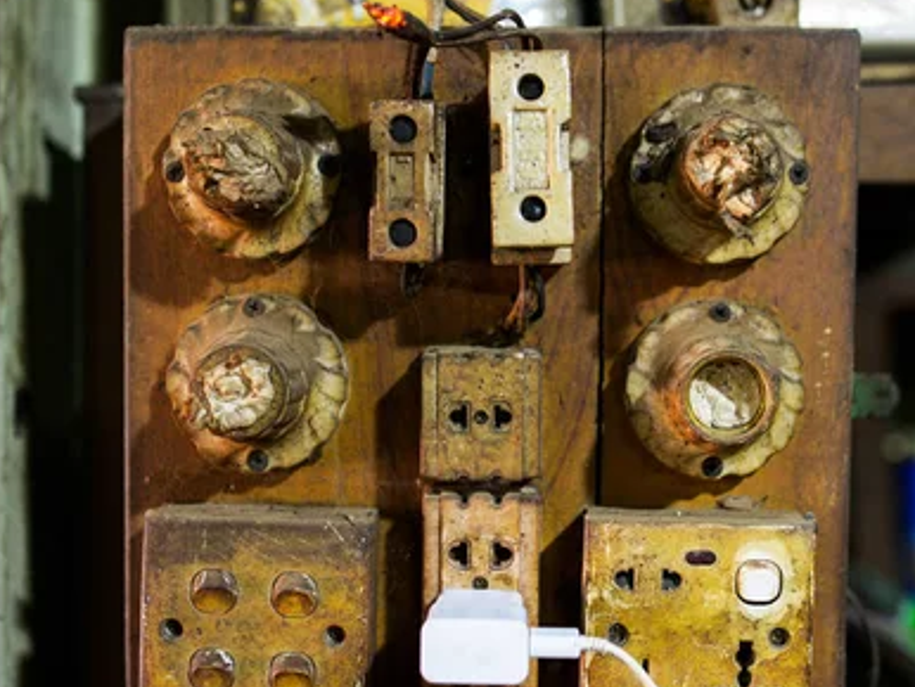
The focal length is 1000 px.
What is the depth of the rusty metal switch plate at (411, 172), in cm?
65.1
